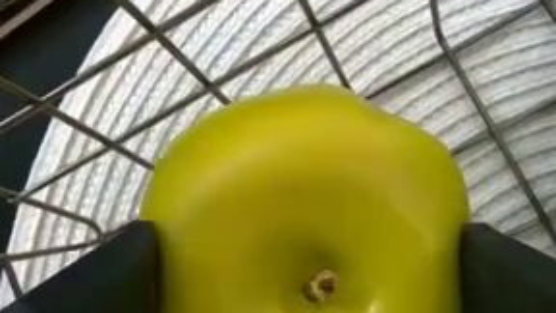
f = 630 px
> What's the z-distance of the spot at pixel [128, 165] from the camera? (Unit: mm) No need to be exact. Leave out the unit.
184
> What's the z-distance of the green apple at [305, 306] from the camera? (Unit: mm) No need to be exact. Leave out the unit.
104
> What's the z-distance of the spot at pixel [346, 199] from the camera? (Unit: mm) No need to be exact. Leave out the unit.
104
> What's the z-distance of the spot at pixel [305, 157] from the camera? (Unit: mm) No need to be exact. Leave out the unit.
104
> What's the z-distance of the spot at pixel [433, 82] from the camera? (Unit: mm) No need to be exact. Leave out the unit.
171
